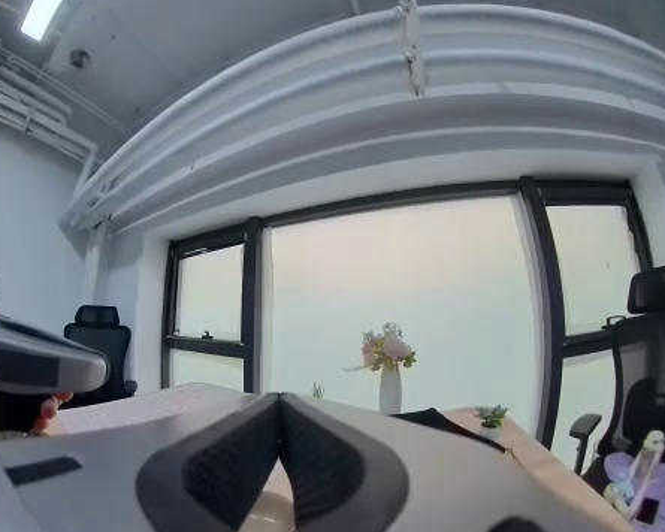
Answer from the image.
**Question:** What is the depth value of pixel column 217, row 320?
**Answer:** 1482 mm.

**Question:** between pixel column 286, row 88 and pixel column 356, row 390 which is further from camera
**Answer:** Pixel column 356, row 390.

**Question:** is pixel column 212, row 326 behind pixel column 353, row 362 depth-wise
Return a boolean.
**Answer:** True

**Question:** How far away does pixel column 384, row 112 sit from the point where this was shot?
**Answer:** 1009 mm.

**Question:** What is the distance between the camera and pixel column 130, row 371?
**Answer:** 1186 mm.

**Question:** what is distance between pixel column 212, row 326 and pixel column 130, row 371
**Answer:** 796 mm.

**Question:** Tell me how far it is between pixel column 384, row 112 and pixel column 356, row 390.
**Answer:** 1439 mm.

